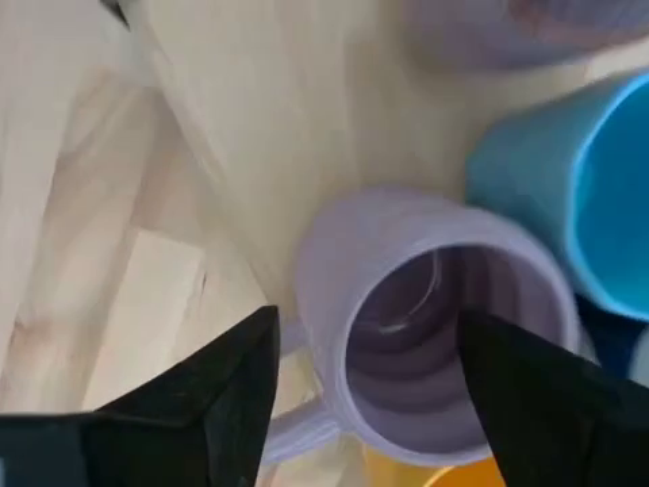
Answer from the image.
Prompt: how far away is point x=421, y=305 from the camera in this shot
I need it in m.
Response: 0.231 meters

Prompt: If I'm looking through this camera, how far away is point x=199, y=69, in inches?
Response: 8.3 inches

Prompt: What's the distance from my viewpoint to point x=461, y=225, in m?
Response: 0.141 meters

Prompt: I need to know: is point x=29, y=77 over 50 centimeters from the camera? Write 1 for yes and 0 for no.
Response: 0

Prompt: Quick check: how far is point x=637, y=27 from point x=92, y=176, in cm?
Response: 26.4 centimeters

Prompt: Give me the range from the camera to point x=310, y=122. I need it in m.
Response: 0.223 meters

